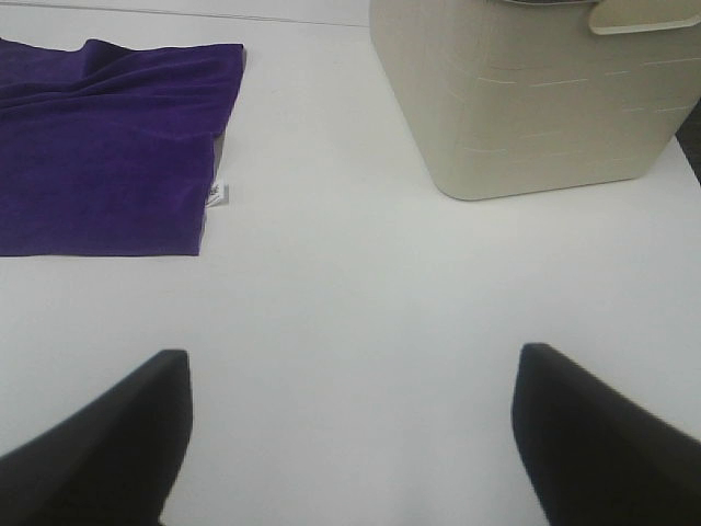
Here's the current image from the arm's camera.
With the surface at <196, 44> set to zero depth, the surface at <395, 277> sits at -20.7 cm.
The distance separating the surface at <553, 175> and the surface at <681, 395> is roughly 20.0 cm.
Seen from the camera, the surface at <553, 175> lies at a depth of 48.4 cm.
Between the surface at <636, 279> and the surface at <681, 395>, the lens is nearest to the surface at <681, 395>.
